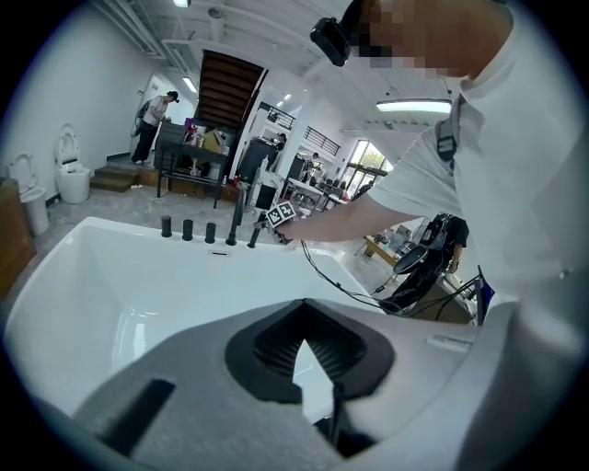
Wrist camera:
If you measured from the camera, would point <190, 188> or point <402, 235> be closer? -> Point <190, 188>.
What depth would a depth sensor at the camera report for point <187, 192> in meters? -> 2.08 meters.
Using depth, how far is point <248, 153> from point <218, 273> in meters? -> 2.74 meters.
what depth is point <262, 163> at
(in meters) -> 2.35 meters.
